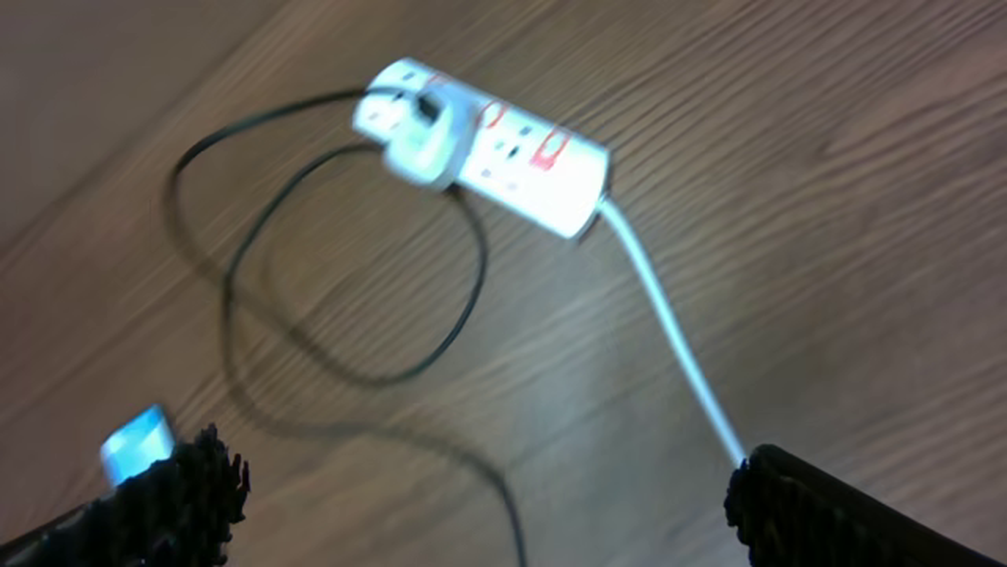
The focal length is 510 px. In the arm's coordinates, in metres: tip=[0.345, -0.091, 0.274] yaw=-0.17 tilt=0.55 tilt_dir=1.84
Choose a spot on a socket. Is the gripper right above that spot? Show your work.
Socket: at (537, 166)
Where the gripper would land: (599, 355)
Gap right in the picture: about -0.040 m
Gap up in the picture: about 0.134 m
Picture right, in the arm's axes = (cos(yaw), sin(yaw)) = (cos(-0.17), sin(-0.17)) = (0.986, -0.169)
Picture up, in the arm's axes = (-sin(yaw), cos(yaw)) = (0.169, 0.986)
Move = gap right * picture right + gap up * picture up = -0.040 * (0.986, -0.169) + 0.134 * (0.169, 0.986) = (-0.017, 0.139) m
Target = tip + move = (0.345, -0.091) + (-0.017, 0.139) = (0.328, 0.048) m
Length of the move = sqrt((-0.017)^2 + 0.139^2) = 0.140 m
Lined up (within 0.02 m)? 0.140 >= 0.02, so no
